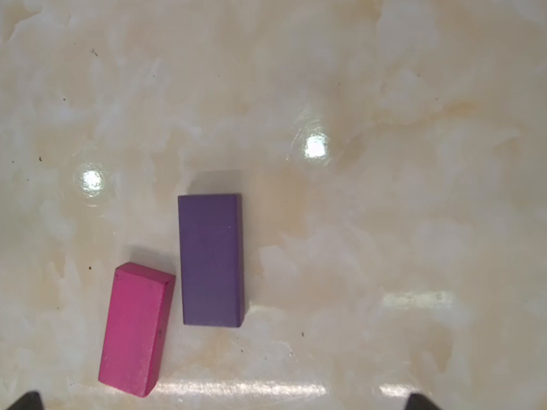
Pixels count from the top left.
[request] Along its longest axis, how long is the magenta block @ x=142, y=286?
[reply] Roughly 6.4 cm.
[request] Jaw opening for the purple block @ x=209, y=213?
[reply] Roughly 3.0 cm.
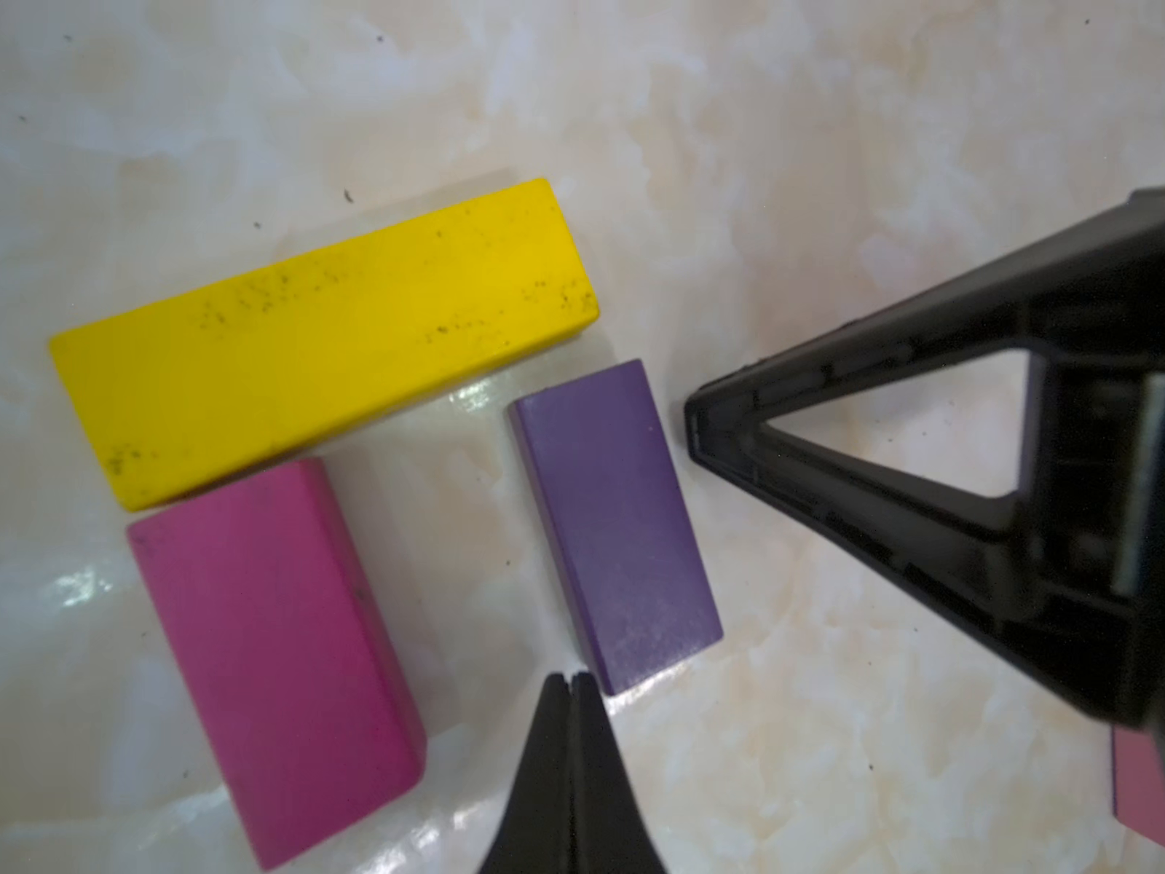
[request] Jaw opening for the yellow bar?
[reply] Roughly 3.0 cm.
